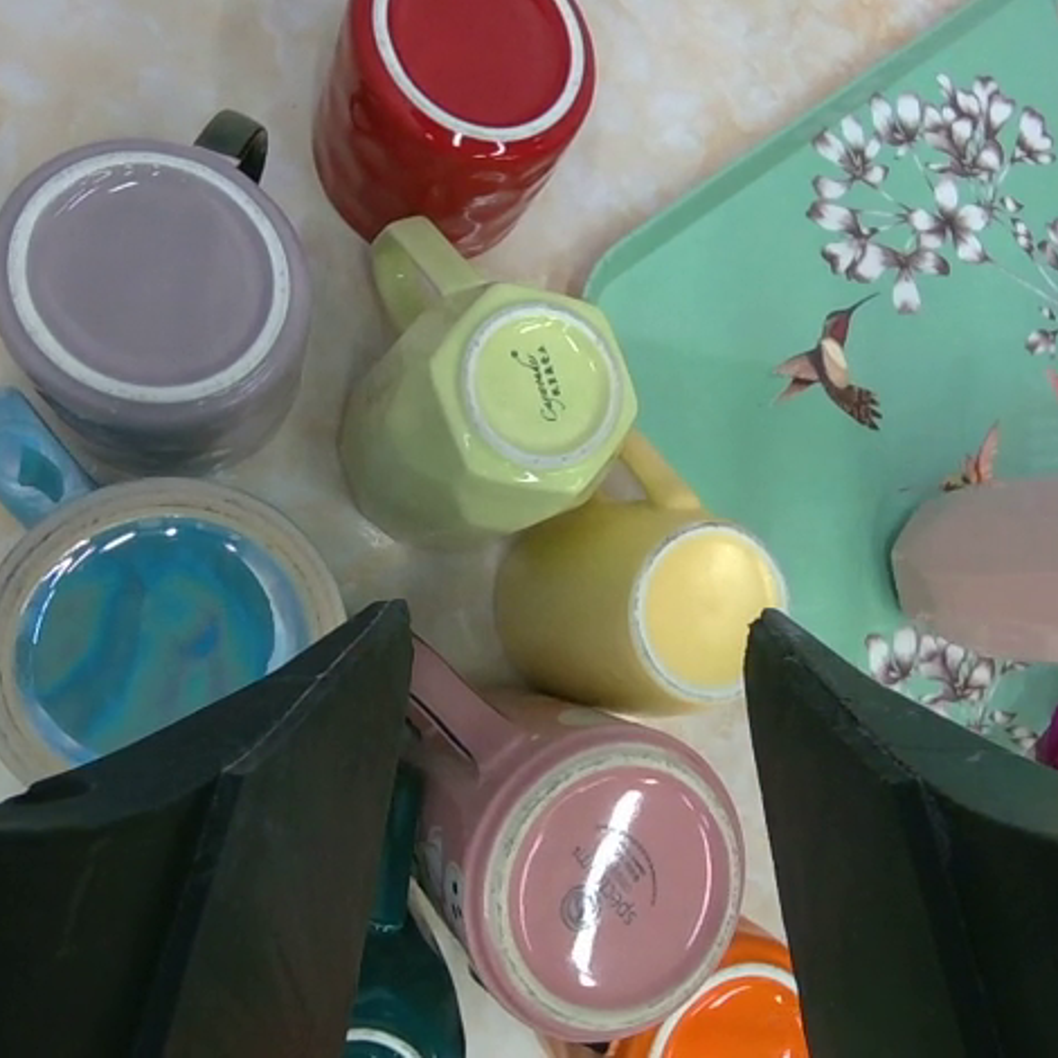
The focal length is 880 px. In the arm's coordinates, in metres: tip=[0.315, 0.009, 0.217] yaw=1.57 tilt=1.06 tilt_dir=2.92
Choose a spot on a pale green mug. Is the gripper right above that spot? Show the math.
Pale green mug: pixel (494, 417)
Spot straight below the gripper: (386, 641)
Error right in the picture: about 0.010 m
Error up in the picture: about 0.061 m
Picture right, in the arm's axes = (cos(yaw), sin(yaw)) = (cos(1.57), sin(1.57)) = (0.001, 1.000)
Picture up, in the arm's axes = (-sin(yaw), cos(yaw)) = (-1.000, 0.001)
Move = error right * picture right + error up * picture up = 0.010 * (0.001, 1.000) + 0.061 * (-1.000, 0.001) = (-0.061, 0.010) m
Goal = tip + move = (0.315, 0.009) + (-0.061, 0.010) = (0.254, 0.019) m
Length of the move = sqrt((-0.061)^2 + 0.010^2) = 0.062 m
Lined up (within 0.02 m)? 0.062 >= 0.02, so no
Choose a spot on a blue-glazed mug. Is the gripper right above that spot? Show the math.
Blue-glazed mug: pixel (147, 597)
Spot straight below the gripper: (386, 641)
Error right in the picture: about -0.074 m
Error up in the picture: about 0.010 m
Picture right, in the arm's axes = (cos(yaw), sin(yaw)) = (cos(1.57), sin(1.57)) = (0.001, 1.000)
Picture up, in the arm's axes = (-sin(yaw), cos(yaw)) = (-1.000, 0.001)
Move = error right * picture right + error up * picture up = -0.074 * (0.001, 1.000) + 0.010 * (-1.000, 0.001) = (-0.010, -0.074) m
Goal = tip + move = (0.315, 0.009) + (-0.010, -0.074) = (0.305, -0.065) m
Length of the move = sqrt((-0.010)^2 + (-0.074)^2) = 0.075 m
Lined up (within 0.02 m)? 0.075 >= 0.02, so no
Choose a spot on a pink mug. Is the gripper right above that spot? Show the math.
Pink mug: pixel (584, 854)
Spot straight below the gripper: (386, 641)
Error right in the picture: about 0.038 m
Error up in the picture: about -0.057 m
Picture right, in the arm's axes = (cos(yaw), sin(yaw)) = (cos(1.57), sin(1.57)) = (0.001, 1.000)
Picture up, in the arm's axes = (-sin(yaw), cos(yaw)) = (-1.000, 0.001)
Move = error right * picture right + error up * picture up = 0.038 * (0.001, 1.000) + (-0.057) * (-1.000, 0.001) = (0.057, 0.038) m
Goal = tip + move = (0.315, 0.009) + (0.057, 0.038) = (0.372, 0.047) m
Length of the move = sqrt(0.057^2 + 0.038^2) = 0.069 m
Lined up (within 0.02 m)? 0.069 >= 0.02, so no
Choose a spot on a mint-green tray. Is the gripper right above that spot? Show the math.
Mint-green tray: pixel (1018, 259)
Spot straight below the gripper: (386, 641)
Error right in the picture: about 0.325 m
Error up in the picture: about 0.202 m
Picture right, in the arm's axes = (cos(yaw), sin(yaw)) = (cos(1.57), sin(1.57)) = (0.001, 1.000)
Picture up, in the arm's axes = (-sin(yaw), cos(yaw)) = (-1.000, 0.001)
Move = error right * picture right + error up * picture up = 0.325 * (0.001, 1.000) + 0.202 * (-1.000, 0.001) = (-0.202, 0.325) m
Goal = tip + move = (0.315, 0.009) + (-0.202, 0.325) = (0.113, 0.334) m
Length of the move = sqrt((-0.202)^2 + 0.325^2) = 0.383 m
Lined up (within 0.02 m)? 0.383 >= 0.02, so no
